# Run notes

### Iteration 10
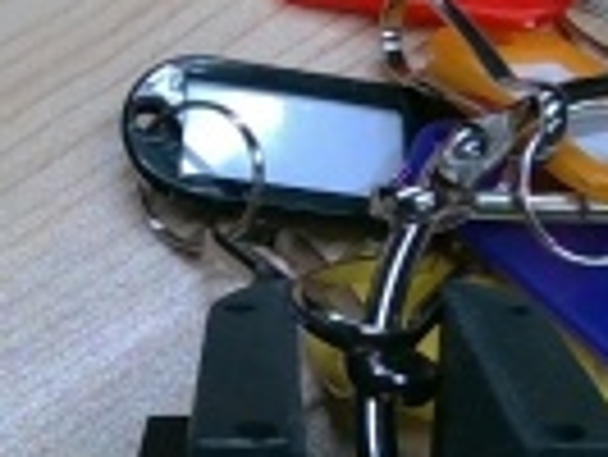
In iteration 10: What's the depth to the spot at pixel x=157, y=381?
About 113 millimetres.

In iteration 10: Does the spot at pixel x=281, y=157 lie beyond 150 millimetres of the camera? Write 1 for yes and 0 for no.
0


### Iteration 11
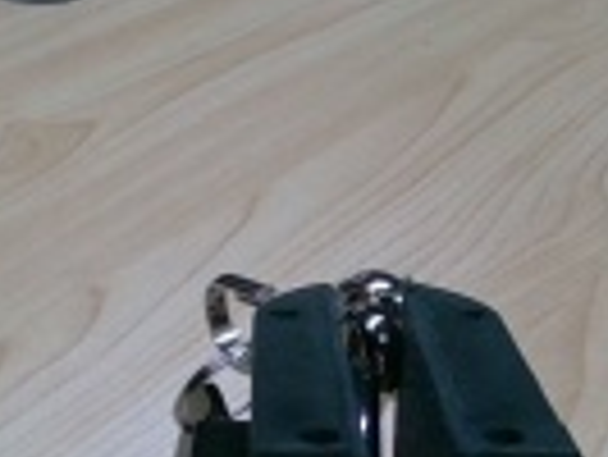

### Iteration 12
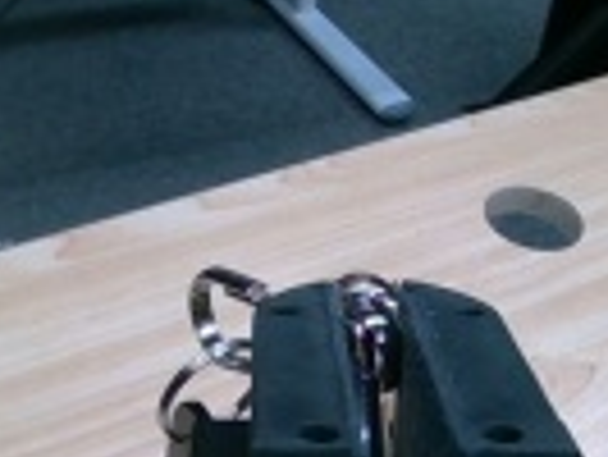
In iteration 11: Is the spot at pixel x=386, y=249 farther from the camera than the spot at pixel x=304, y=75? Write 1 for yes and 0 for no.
0

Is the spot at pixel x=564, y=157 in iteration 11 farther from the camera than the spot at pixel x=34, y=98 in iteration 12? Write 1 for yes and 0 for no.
0

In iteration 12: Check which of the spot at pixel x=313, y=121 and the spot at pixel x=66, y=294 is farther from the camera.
The spot at pixel x=313, y=121.

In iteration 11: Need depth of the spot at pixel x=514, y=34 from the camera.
About 419 millimetres.

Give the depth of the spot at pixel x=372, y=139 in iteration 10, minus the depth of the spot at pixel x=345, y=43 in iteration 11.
-287 millimetres.

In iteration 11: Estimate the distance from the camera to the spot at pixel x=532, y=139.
About 369 millimetres.

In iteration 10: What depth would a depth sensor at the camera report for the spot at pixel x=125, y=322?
About 116 millimetres.

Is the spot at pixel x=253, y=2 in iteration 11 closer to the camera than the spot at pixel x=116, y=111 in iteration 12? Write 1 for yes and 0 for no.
1

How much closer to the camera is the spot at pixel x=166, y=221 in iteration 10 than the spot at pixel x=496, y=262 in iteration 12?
352 millimetres.

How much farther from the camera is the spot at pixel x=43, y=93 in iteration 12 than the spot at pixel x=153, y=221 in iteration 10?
1497 millimetres.

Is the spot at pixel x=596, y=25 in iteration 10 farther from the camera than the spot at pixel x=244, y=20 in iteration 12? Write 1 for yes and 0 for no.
0

